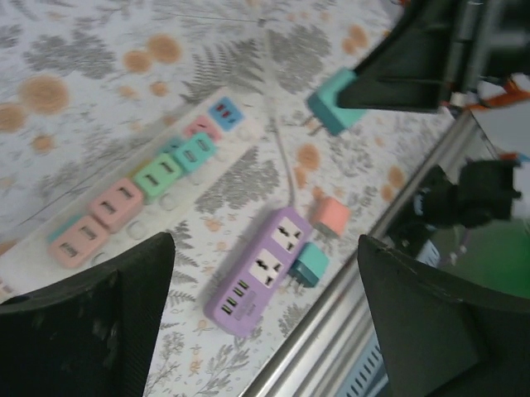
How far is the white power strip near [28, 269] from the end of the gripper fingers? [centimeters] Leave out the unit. 23.3
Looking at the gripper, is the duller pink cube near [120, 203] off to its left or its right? left
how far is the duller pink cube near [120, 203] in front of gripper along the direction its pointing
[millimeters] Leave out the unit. 87
